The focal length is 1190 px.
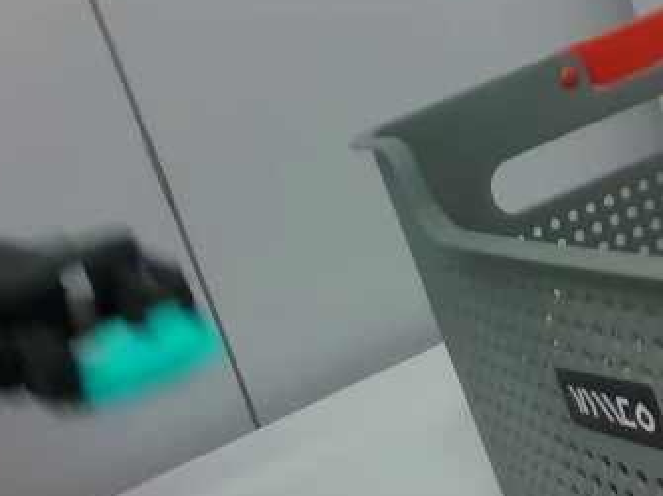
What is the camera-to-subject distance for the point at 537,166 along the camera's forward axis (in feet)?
2.92

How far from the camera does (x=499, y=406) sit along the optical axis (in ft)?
1.57

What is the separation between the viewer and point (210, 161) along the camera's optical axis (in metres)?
0.83

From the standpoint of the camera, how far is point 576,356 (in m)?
0.39

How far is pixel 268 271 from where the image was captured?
2.811 feet

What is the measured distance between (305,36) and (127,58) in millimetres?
125

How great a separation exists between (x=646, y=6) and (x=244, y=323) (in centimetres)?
35.8

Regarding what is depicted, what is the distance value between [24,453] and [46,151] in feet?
0.68

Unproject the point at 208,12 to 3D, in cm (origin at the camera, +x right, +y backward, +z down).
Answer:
(-8.3, -81.8, -16.0)

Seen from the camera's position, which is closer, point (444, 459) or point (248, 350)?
point (444, 459)

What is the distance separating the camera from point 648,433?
1.217 feet

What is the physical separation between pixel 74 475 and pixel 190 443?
0.08 metres

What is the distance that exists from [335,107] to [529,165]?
153 millimetres

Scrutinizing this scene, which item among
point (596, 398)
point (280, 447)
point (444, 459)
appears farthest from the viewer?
point (280, 447)

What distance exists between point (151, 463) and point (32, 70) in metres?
0.28

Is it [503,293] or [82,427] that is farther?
[82,427]

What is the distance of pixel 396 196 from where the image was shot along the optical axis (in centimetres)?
48.1

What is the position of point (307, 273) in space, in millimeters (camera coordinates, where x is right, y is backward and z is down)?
(-17, -865, 19)

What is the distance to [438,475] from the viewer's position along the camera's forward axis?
2.119 ft

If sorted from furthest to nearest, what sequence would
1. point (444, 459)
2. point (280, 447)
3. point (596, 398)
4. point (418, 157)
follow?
point (280, 447)
point (444, 459)
point (418, 157)
point (596, 398)

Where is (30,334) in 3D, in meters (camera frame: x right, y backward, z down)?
(-0.107, -0.428, 0.031)

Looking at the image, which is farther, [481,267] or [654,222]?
[654,222]

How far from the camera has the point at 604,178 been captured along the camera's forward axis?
1.902 feet
